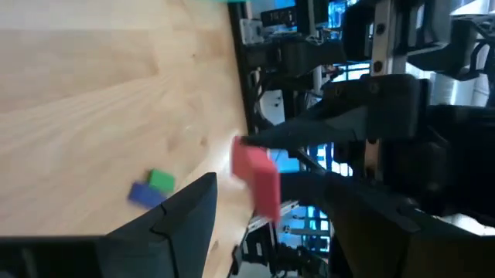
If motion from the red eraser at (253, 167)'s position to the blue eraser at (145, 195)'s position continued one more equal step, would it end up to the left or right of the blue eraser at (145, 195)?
left
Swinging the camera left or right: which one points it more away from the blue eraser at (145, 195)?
right
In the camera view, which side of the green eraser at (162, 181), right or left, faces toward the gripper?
right
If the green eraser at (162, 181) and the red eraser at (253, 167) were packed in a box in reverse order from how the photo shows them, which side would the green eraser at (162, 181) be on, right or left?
right
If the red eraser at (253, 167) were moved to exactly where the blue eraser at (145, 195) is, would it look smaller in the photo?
yes
